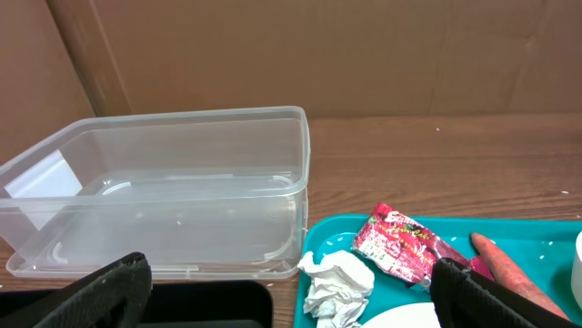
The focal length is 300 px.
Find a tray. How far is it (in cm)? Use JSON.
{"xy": [536, 241], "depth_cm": 30.2}
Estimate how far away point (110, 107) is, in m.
0.690
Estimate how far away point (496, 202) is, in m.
0.363
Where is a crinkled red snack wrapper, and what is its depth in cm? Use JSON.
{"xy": [395, 240], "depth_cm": 29.2}
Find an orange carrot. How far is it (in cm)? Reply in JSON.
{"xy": [510, 276], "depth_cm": 24.8}
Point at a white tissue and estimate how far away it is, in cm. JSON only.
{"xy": [342, 277], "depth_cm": 24.5}
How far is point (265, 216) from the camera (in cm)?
25.5
